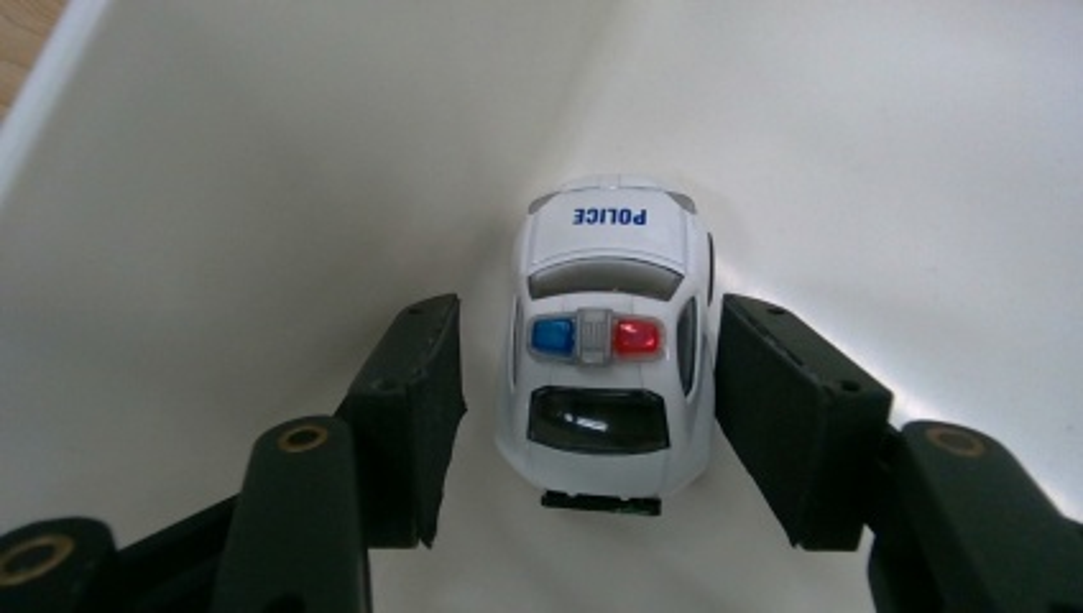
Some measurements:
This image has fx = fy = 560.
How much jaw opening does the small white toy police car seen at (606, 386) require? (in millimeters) The small white toy police car seen at (606, 386) is approximately 31 mm in width.
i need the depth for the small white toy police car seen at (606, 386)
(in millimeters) Measured from the camera, the small white toy police car seen at (606, 386) is 85 mm away.
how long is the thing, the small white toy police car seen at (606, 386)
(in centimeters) Physically, the small white toy police car seen at (606, 386) is about 5.3 cm in length.
